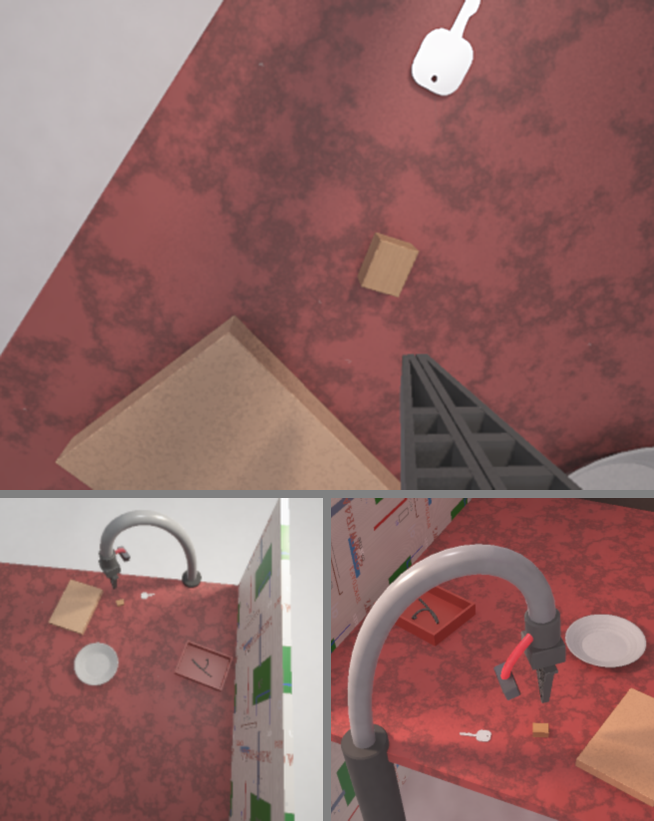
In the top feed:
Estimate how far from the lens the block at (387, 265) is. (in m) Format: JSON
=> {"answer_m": 0.208}
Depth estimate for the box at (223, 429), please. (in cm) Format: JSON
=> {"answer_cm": 23.0}
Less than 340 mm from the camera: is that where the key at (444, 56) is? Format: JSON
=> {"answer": true}
